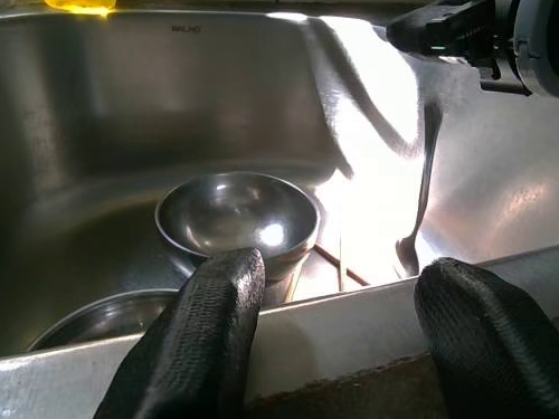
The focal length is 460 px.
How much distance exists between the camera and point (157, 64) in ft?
1.634

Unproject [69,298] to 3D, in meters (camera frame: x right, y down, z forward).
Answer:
(-0.180, 0.078, 0.404)

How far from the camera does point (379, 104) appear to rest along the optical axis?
51.7 cm

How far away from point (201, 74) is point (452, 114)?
272mm

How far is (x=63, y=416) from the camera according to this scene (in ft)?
0.262

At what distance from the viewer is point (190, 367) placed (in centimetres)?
6.2

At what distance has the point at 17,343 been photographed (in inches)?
14.12

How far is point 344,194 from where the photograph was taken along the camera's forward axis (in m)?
0.562

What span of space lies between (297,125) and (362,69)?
103 mm

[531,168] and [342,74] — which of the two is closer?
[531,168]

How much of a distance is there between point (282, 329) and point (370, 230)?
0.424 metres

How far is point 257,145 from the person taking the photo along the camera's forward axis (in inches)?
22.39

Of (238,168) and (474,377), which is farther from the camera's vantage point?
(238,168)

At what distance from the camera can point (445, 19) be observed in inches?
7.71

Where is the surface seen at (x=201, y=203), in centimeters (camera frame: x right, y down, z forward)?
(-7.5, -0.5, 45.6)

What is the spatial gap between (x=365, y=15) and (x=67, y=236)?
0.411 meters

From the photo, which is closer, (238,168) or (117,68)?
(117,68)

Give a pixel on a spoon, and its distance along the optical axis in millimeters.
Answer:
(425,188), 482 millimeters
